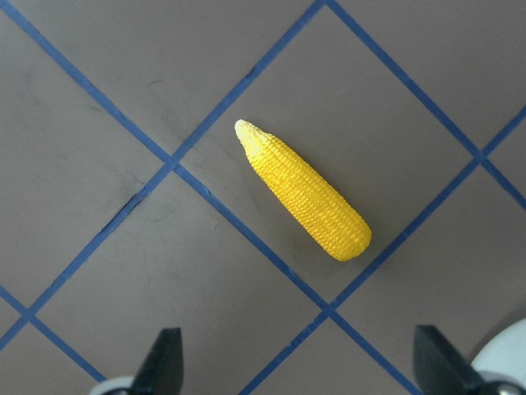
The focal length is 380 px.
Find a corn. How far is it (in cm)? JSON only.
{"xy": [313, 202], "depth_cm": 37.3}
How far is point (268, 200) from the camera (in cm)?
41.9
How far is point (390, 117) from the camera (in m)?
0.412
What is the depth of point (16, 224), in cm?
41.6
